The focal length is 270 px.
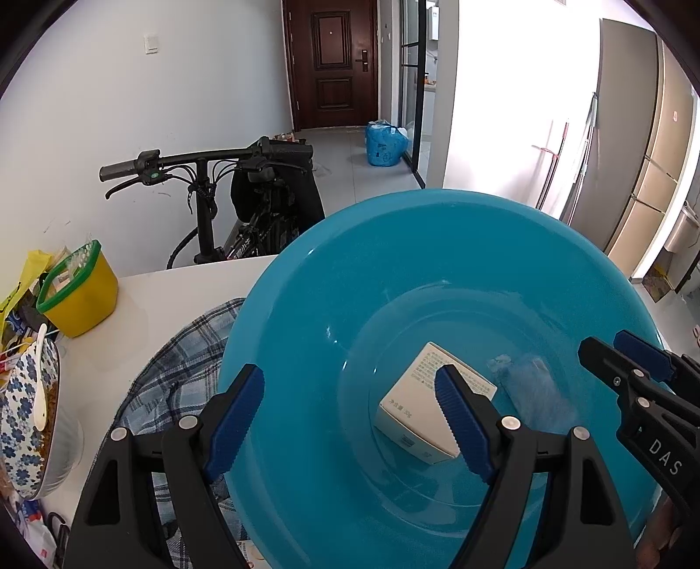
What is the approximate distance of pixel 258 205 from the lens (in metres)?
0.965

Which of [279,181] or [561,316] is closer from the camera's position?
[561,316]

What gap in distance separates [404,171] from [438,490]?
248.6 cm

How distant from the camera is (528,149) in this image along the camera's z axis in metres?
1.076

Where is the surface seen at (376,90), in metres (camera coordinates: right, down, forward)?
(0.368, -2.836, 2.925)

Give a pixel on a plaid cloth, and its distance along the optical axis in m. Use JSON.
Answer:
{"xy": [183, 363], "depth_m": 0.217}

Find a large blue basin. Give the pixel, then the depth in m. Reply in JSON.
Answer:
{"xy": [394, 263], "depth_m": 0.235}

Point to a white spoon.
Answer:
[40, 412]

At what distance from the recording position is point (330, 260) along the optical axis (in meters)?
0.197

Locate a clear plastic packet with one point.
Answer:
(533, 389)

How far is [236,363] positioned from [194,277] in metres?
0.248

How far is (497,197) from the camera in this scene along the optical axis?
232 millimetres

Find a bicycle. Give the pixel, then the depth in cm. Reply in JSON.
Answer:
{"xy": [209, 175], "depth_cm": 49.4}

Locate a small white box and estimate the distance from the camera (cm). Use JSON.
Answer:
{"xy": [419, 394], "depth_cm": 15.1}

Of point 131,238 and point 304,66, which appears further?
point 304,66

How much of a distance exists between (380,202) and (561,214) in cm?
189.5

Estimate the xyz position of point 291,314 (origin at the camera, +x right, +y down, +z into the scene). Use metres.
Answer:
(-0.037, 0.012, 0.170)

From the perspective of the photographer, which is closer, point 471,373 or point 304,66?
point 471,373

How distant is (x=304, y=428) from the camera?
149mm

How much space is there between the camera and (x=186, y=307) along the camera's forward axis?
282 mm

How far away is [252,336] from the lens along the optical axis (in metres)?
0.143

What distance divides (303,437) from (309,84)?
4039 millimetres

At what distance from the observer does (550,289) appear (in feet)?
0.707
